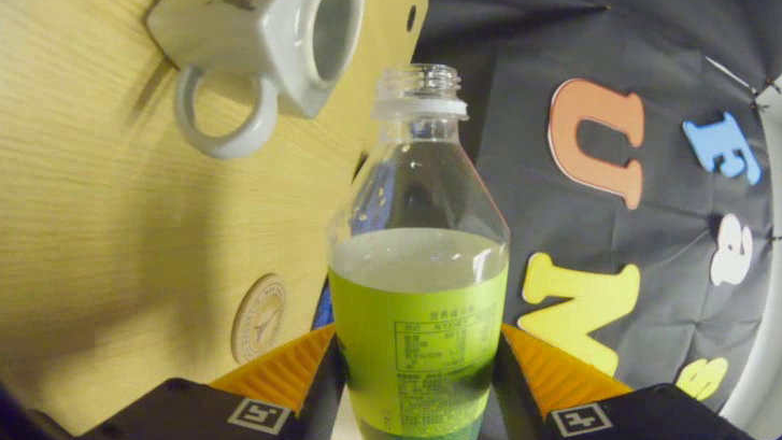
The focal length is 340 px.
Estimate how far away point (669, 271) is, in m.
0.70
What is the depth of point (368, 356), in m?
0.09
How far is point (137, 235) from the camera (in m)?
0.13
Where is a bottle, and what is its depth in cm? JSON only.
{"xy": [418, 229], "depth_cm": 9.2}
